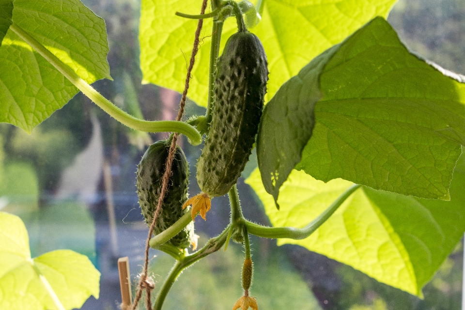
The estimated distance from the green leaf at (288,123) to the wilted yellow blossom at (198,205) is 96 mm.
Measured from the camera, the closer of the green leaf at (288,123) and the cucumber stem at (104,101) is the green leaf.
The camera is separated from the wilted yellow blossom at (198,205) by 396 mm.
